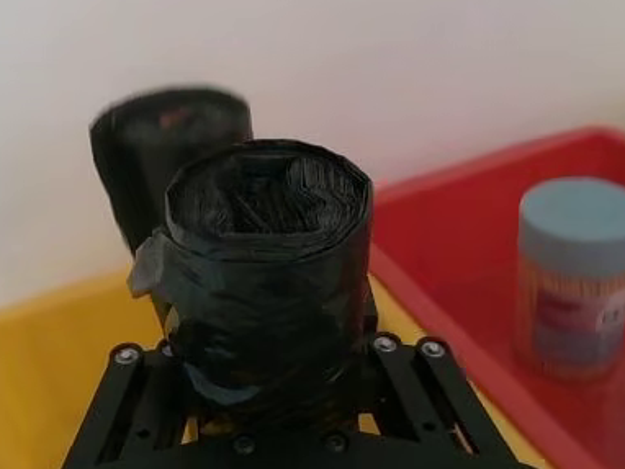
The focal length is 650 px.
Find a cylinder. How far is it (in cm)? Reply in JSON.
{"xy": [581, 226], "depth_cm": 25.4}
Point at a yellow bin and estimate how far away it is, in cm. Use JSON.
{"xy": [30, 361], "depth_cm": 30.9}
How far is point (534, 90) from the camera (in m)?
0.405
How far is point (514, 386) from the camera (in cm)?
21.8
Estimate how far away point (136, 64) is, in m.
0.302
